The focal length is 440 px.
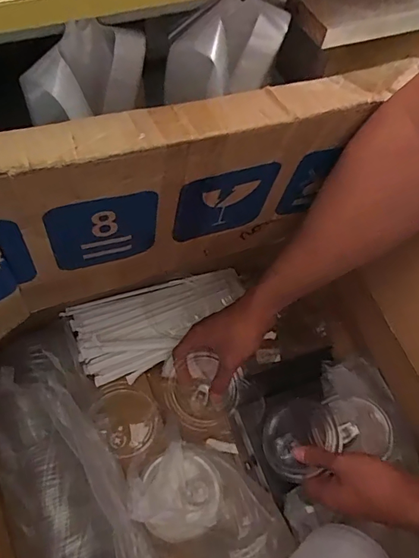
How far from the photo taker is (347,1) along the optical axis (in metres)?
0.360

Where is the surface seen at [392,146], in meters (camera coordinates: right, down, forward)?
(0.125, -0.091, 0.316)

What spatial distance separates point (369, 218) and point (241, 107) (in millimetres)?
132

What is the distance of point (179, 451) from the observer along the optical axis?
0.509m

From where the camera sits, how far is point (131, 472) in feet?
1.713

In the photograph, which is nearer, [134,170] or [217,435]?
[134,170]

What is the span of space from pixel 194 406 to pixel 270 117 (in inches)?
14.70

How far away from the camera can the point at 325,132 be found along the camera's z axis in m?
0.341

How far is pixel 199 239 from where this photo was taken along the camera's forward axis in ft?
1.404

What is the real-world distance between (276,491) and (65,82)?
50.3cm

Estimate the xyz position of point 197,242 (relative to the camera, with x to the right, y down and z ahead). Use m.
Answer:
(-0.013, -0.036, 0.431)

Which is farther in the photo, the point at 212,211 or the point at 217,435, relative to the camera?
the point at 217,435

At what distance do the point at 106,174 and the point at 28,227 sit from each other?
0.075m

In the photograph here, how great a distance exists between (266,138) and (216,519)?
0.415 m

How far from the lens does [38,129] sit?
0.283 metres

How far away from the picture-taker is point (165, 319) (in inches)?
23.74

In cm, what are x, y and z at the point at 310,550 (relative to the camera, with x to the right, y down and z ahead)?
(9.4, 25.7, 42.2)

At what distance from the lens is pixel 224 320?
1.654 feet

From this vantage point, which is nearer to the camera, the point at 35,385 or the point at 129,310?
the point at 35,385

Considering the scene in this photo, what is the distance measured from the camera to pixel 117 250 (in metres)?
0.383

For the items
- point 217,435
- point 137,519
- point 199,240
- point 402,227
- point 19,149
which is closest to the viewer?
point 19,149

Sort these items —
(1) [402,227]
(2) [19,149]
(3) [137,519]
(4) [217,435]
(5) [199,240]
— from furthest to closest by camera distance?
(4) [217,435] → (3) [137,519] → (5) [199,240] → (1) [402,227] → (2) [19,149]

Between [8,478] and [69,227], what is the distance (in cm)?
29.2
